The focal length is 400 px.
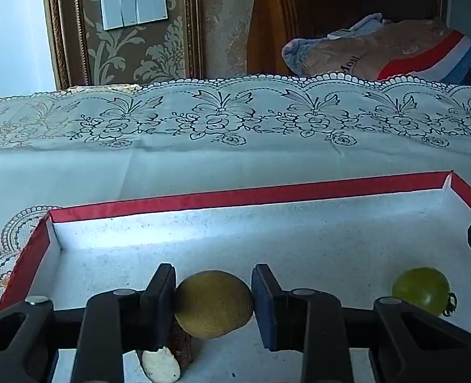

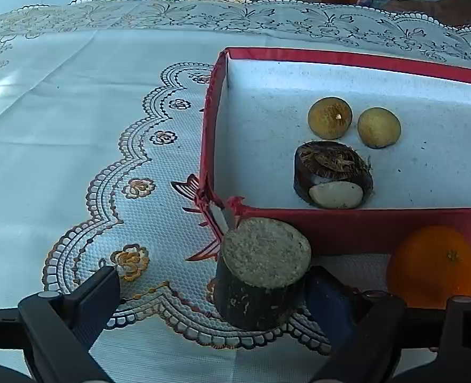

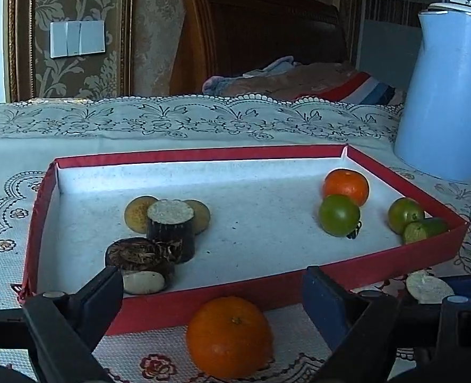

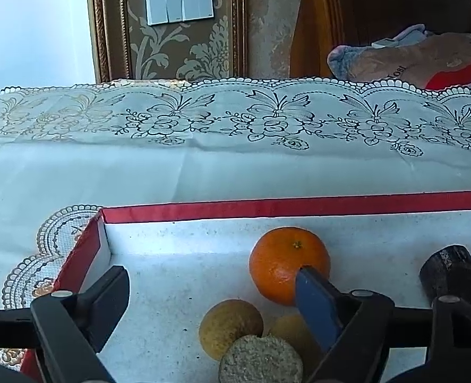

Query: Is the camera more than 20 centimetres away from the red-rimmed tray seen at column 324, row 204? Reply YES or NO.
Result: YES
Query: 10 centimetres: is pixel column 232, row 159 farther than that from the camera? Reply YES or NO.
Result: YES
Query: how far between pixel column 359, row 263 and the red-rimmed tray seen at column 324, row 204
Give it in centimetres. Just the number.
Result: 4.2
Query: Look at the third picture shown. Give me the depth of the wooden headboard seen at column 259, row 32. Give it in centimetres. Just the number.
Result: 156.4
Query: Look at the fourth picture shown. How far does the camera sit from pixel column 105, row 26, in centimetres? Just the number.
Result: 70.6
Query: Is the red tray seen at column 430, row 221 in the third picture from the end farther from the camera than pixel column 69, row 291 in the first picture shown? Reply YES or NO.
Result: NO
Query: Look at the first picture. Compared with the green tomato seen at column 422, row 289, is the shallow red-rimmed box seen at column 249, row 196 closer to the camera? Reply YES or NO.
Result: NO
